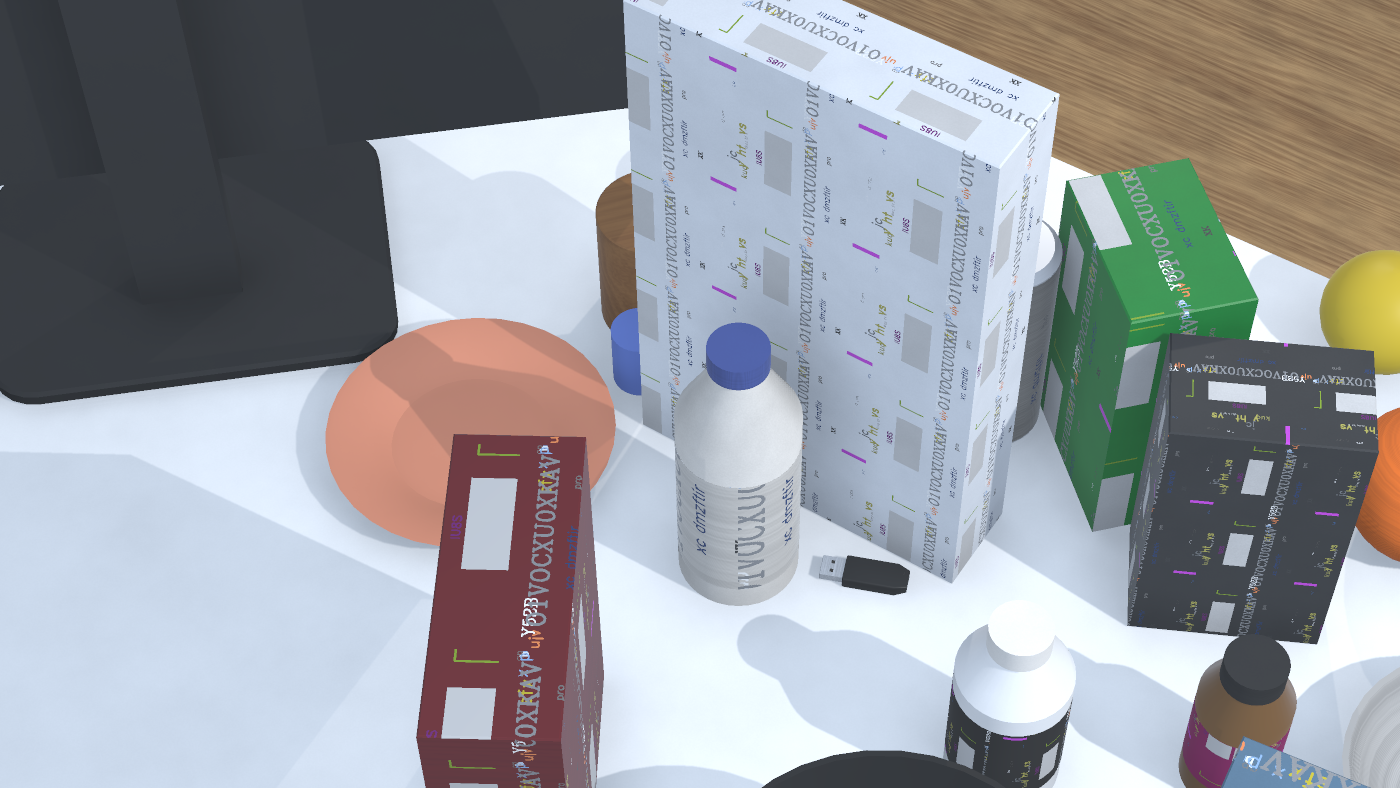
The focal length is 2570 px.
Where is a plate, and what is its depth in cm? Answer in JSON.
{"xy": [448, 396], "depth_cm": 137.5}
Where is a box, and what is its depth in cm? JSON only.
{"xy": [1250, 486], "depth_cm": 118.2}
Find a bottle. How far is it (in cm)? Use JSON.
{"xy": [1011, 698], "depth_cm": 115.2}
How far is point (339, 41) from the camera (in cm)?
132.0
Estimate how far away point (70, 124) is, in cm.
133.4
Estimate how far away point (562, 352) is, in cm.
138.0
